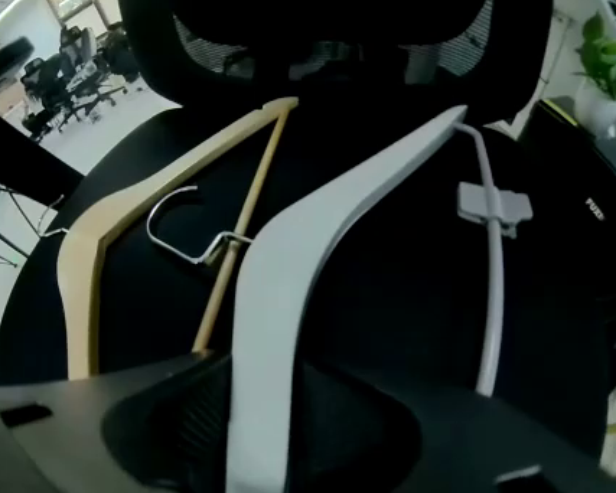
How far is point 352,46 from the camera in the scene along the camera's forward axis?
0.180 metres

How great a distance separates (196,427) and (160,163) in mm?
222

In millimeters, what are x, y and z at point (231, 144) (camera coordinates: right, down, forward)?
(-71, -98, 185)

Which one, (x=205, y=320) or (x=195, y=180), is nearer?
(x=205, y=320)

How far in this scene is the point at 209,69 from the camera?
0.665 feet

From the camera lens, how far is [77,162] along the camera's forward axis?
3.485ft

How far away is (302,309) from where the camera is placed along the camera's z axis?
10.4cm

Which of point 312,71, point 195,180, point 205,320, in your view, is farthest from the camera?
point 312,71

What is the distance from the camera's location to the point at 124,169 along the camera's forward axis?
0.563ft

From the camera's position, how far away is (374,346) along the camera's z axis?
12.7 cm

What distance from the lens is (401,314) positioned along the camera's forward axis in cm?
13.4

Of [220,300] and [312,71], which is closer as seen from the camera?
[220,300]

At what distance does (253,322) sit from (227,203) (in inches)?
3.73

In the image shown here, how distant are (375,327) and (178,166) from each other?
0.198 meters

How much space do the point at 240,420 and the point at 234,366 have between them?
0.084 feet

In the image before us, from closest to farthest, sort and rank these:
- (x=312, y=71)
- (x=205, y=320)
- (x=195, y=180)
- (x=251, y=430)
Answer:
(x=251, y=430)
(x=205, y=320)
(x=195, y=180)
(x=312, y=71)

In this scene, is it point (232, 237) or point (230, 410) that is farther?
point (232, 237)

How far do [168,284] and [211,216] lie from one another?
5.8 cm

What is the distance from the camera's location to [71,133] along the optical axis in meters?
1.253

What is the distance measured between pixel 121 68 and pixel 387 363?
126.84 inches

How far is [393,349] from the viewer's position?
0.128 meters

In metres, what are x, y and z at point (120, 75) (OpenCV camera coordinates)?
(-2.049, -1.980, 1.465)

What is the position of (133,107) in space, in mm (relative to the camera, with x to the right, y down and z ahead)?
(-1560, -1301, 1365)
